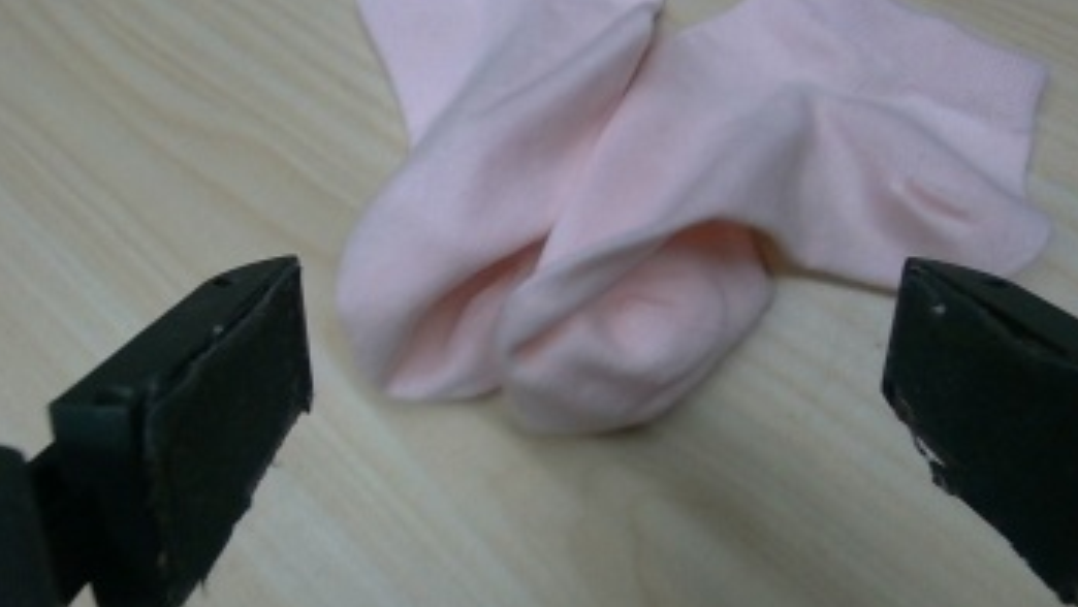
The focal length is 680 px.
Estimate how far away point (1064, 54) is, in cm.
17.0
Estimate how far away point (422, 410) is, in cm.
16.5
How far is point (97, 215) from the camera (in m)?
0.198
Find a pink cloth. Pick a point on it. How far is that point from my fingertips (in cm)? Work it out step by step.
Where the fingertips would meet: pixel (591, 283), depth ≈ 11.2 cm
Pink cloth: pixel (772, 97), depth ≈ 17.2 cm
Forward = object depth − fingertip depth = 17.2 − 11.2 = 6.0 cm
Right of the fingertips ≈ 5.1 cm
Down from the fingertips ≈ -4.4 cm
Distance = √(forward² + right² + down²) = √(6.0² + 5.1² + (-4.4)²) = 9.0 cm
